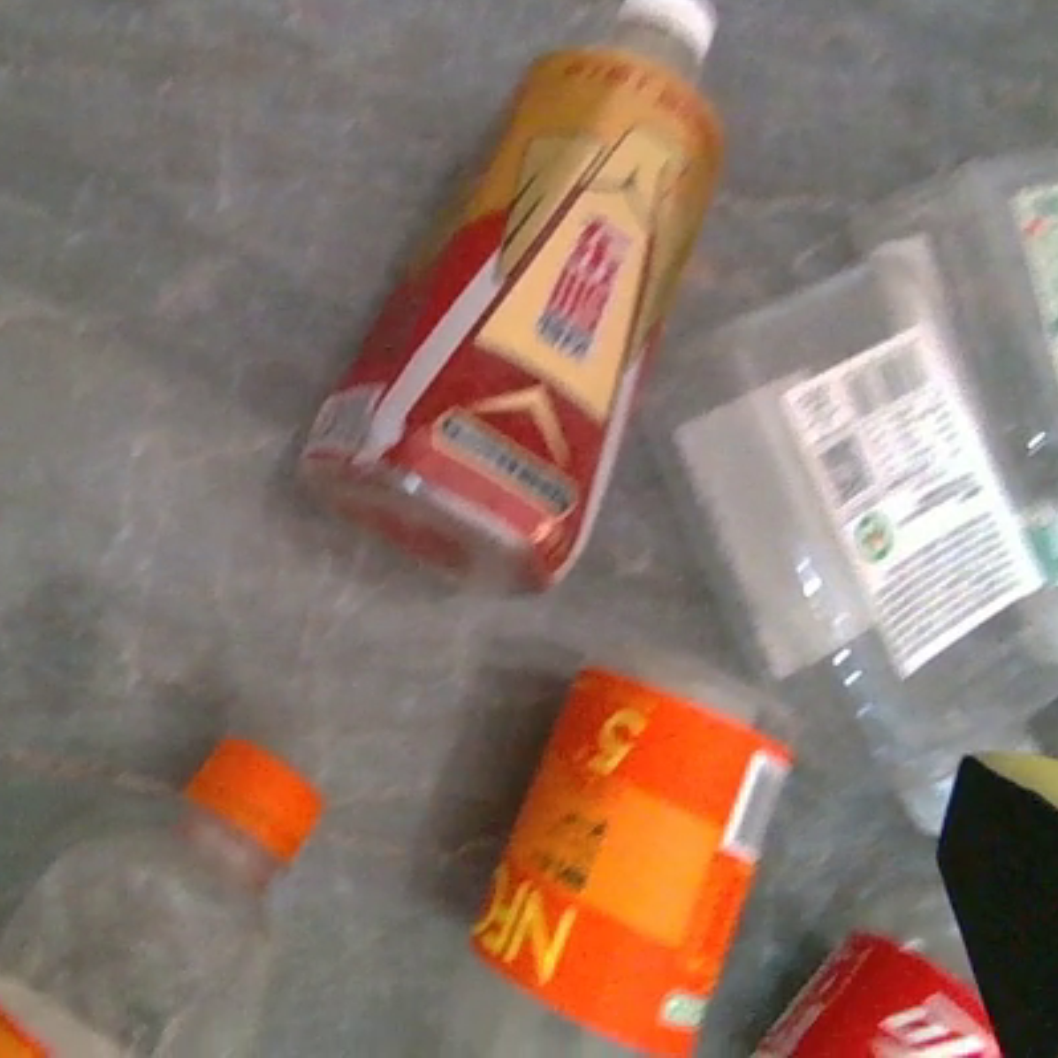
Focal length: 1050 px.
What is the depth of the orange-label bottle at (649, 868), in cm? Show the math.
True span ≈ 5.5 cm
Endpoints: (518, 820), (741, 903)
Apparent span = sqrt((741 - 518)^2 + (903 - 820)^2) = 238 px
Depth = focal length * true span / apparent span = 1050 * 5.5 / 238 = 24.3 cm
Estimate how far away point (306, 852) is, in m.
0.27
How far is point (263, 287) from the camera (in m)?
0.29
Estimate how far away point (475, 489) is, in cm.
23.3
